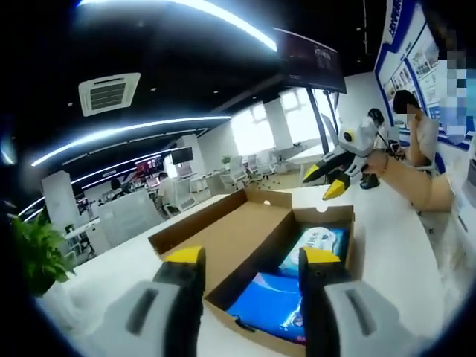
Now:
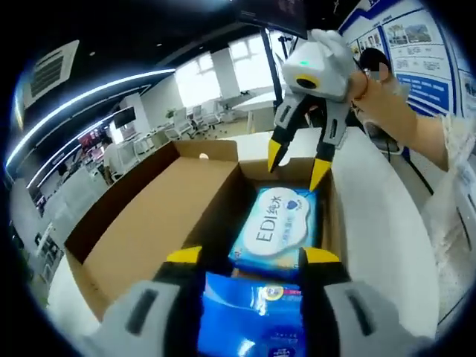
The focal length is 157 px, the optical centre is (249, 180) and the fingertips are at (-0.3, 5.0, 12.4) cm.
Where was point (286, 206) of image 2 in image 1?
[321, 238]
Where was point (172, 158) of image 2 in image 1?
[242, 202]
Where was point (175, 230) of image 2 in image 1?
[240, 251]
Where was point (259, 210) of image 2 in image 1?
[303, 240]
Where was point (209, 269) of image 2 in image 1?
[262, 271]
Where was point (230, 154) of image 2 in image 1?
[286, 202]
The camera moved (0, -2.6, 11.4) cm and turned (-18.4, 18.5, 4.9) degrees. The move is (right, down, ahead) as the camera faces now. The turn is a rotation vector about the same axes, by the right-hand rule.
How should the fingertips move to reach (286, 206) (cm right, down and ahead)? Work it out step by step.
In image 1: (321, 238)
Lens distortion: too large to triangulate
Estimated depth ≈ 19.9 cm
Right of the camera ≈ 4.9 cm
Down from the camera ≈ 3.4 cm
From the fingertips = (right, down, depth) − fingertips = (4.9, 3.4, 19.9) − (-0.3, 5.0, 12.4) = (5.2, -1.6, 7.5) cm
Would closing now pinch that exact spot? no
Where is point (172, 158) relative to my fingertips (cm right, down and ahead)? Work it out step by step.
In image 1: (242, 202)
Lens distortion: too large to triangulate
Estimated depth ≈ 29.9 cm
Right of the camera ≈ -16.1 cm
Down from the camera ≈ -4.6 cm
From the fingertips = (right, down, depth) − fingertips = (-16.1, -4.6, 29.9) − (-0.3, 5.0, 12.4) = (-15.8, -9.6, 17.5) cm
Would closing now pinch that exact spot? no
